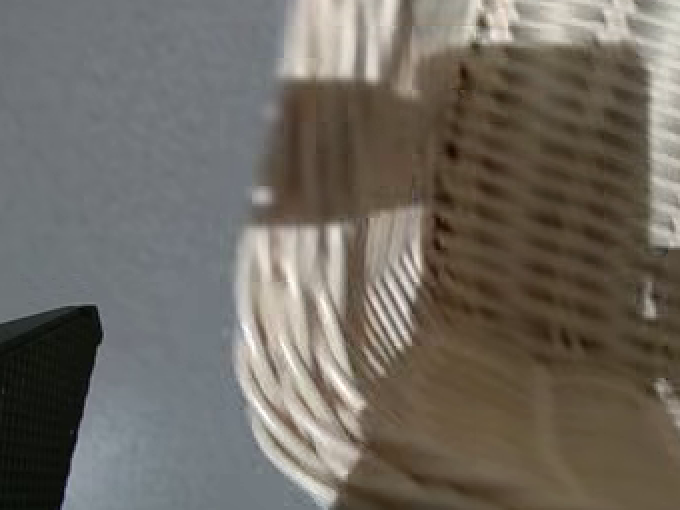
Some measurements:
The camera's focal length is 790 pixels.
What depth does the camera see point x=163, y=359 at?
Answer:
around 58.3cm
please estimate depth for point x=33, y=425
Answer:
around 9.0cm
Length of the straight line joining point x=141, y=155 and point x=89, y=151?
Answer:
around 4.2cm
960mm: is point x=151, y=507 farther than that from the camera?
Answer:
no
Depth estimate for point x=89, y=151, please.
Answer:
around 59.3cm
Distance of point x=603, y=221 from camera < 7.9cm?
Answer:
no
